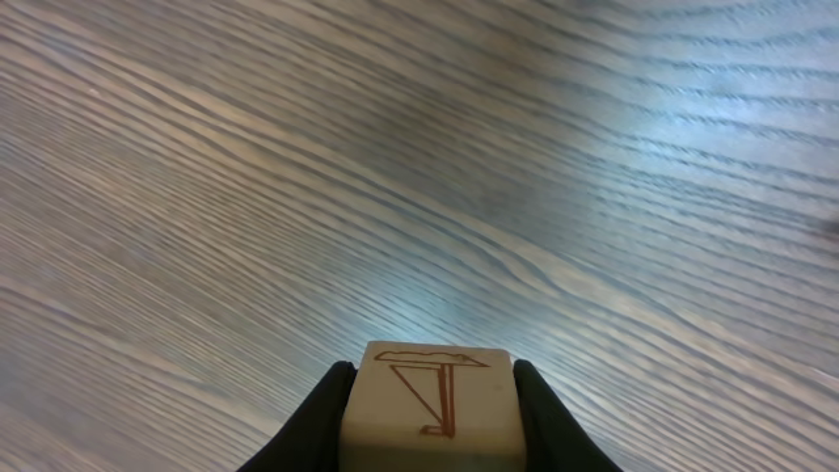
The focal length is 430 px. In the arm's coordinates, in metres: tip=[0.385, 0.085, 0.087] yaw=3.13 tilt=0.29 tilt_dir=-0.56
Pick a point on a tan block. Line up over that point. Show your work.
Tan block: pixel (433, 420)
Going straight down, the gripper lands at: (472, 253)
Error right in the image ≈ 0.008 m, ignoring height (the point only appears left of the landing spot because of the viewpoint)
Error up in the image ≈ 0.009 m, ignoring height (the point only appears below the landing spot because of the viewpoint)
Image right, in the arm's axes = (cos(yaw), sin(yaw)) = (cos(3.13), sin(3.13)) = (-1.000, 0.012)
Image up, in the arm's axes = (-sin(yaw), cos(yaw)) = (-0.012, -1.000)
Move = error right · image right + error up · image up = 0.008 · (-1.000, 0.012) + 0.009 · (-0.012, -1.000) = (-0.008, -0.009) m
New position = tip + move = (0.385, 0.085) + (-0.008, -0.009) = (0.377, 0.076) m
Distance to move = √((-0.008)² + (-0.009)²) = 0.012 m
Lined up before the move (within 0.02 m)? 0.012 < 0.02, so yes
